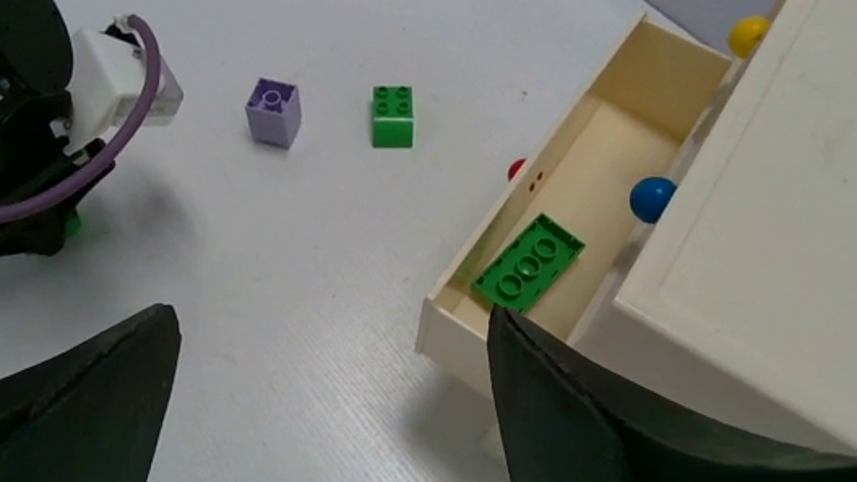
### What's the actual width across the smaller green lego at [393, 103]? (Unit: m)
0.032 meters

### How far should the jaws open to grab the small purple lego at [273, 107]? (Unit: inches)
1.7 inches

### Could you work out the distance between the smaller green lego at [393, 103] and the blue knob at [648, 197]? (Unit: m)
0.290 meters

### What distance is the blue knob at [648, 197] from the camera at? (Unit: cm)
24.8 centimeters

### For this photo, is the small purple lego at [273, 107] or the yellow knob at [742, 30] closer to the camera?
the yellow knob

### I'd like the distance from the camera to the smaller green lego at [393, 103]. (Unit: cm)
50.7 centimeters

